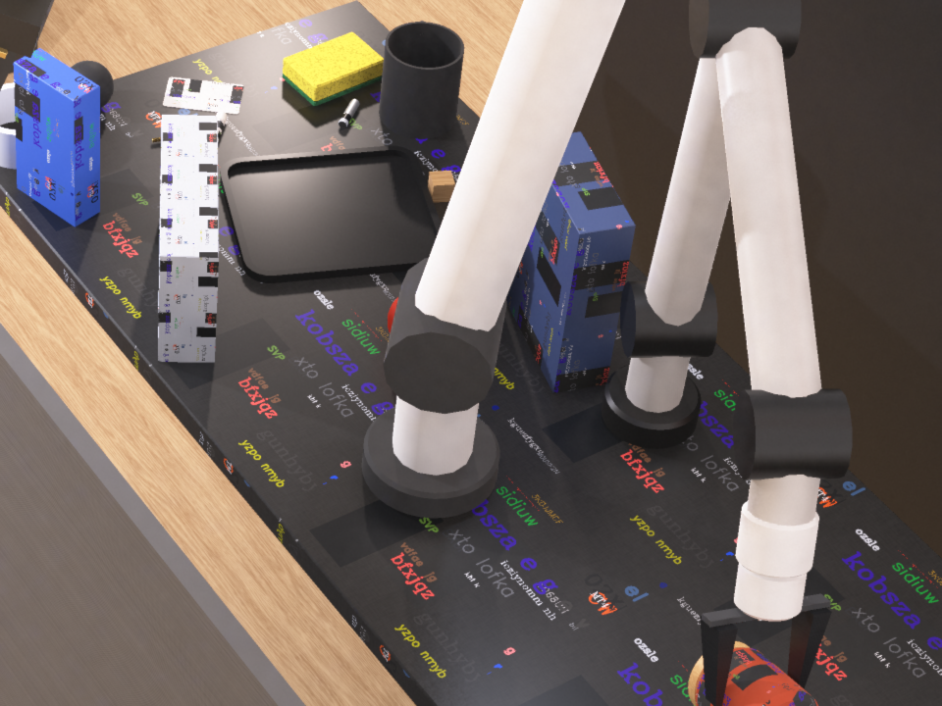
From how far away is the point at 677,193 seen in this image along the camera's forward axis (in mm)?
2424

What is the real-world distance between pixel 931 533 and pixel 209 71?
39.76 inches

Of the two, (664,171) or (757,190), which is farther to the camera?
(664,171)

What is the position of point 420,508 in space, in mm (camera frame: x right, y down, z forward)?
(-49, 150, 2527)

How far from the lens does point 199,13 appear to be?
15.263ft

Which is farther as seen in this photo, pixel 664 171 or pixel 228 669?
pixel 664 171

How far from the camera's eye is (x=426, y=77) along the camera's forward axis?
2.908 metres

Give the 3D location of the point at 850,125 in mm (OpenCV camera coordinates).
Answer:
(431, -259, 2980)

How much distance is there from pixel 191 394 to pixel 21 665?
0.364 meters

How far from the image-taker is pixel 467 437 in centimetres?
252.2

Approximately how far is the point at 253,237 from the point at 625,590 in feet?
1.985

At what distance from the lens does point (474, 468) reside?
2.547m

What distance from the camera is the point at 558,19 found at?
2.158 m

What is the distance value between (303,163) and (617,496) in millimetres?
582

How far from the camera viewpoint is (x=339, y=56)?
301.7 cm

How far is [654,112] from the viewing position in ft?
10.811

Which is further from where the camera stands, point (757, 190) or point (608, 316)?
point (608, 316)
